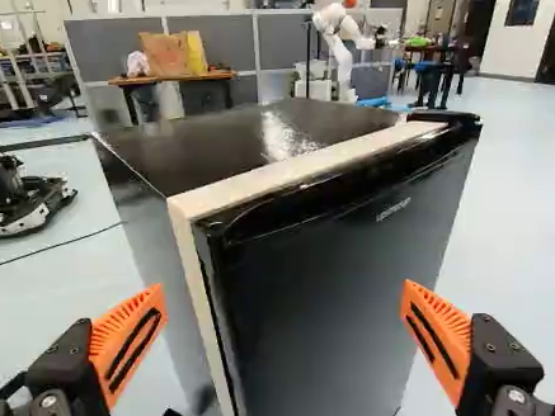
Input: From the camera, how far is the point at 230,157 in meters?
Output: 0.34
Input: From the camera, how far is the point at 108,86 in meters?
Output: 2.95
Input: From the camera, how far is the point at 511,42 in meters?
Output: 6.53
Input: From the camera, how far is the point at 375,79 in meters?
Output: 3.80
Input: From the camera, how far is the point at 546,334 in meters?
Output: 1.02
Input: From the camera, how far is the point at 36,119 in meters?
Output: 5.26
Input: distance from the point at 230,157 to the point at 389,378 in meters?
Output: 0.58
